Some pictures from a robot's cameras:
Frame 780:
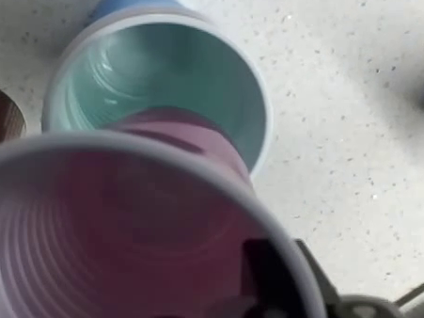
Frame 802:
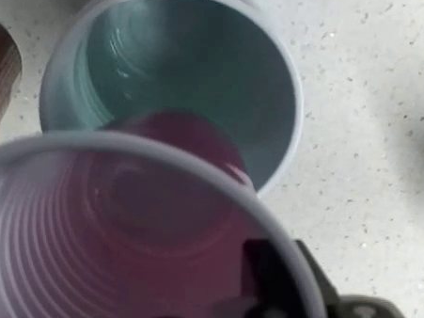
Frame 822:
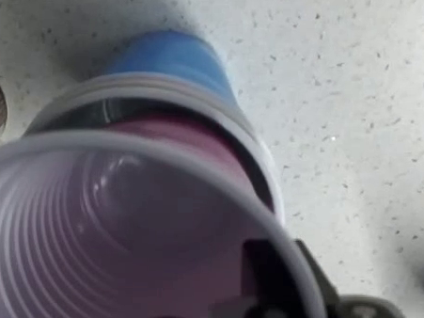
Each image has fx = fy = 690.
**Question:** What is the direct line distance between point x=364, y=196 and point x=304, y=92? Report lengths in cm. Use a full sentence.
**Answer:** Point x=364, y=196 and point x=304, y=92 sit about 6.5 cm from each other.

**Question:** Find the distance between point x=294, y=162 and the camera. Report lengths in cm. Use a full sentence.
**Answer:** The camera is separated from point x=294, y=162 by 35.7 cm.

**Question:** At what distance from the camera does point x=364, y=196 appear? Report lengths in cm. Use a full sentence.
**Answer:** The estimated depth of point x=364, y=196 from the camera is 36.3 cm.

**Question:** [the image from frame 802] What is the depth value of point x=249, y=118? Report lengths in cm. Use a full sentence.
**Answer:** From where the picture was taken, point x=249, y=118 is about 29.4 cm away.

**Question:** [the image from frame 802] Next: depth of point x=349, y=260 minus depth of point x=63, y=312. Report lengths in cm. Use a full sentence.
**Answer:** The difference in camera distance, point x=349, y=260 minus point x=63, y=312, is 23.8 cm.

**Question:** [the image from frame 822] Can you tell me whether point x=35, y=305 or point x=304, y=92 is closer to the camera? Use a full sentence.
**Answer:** For point x=35, y=305 versus point x=304, y=92, closer to the camera is point x=35, y=305.

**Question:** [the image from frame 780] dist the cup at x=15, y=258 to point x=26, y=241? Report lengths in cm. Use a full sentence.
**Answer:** Between the cup at x=15, y=258 and point x=26, y=241, the distance is 0.7 cm.

